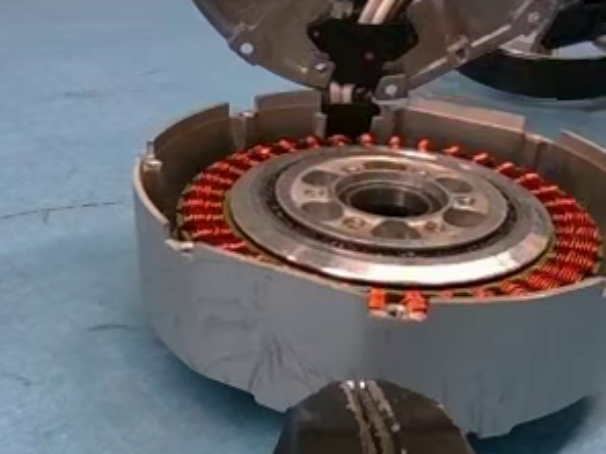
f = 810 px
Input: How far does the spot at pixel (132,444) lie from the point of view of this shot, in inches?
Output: Depth: 5.1 inches.
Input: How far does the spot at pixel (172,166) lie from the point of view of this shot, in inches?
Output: Maybe 6.4 inches.
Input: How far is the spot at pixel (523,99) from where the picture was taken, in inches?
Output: Depth: 12.4 inches.
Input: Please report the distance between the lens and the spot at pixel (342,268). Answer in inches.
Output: It's roughly 5.2 inches from the lens.
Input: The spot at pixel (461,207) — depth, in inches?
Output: It's roughly 6.0 inches from the lens.
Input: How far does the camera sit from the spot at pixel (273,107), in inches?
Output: The spot at pixel (273,107) sits about 7.3 inches away.
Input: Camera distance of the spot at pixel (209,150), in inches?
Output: Looks like 6.9 inches.
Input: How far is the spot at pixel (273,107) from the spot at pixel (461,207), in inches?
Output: Just about 2.1 inches.
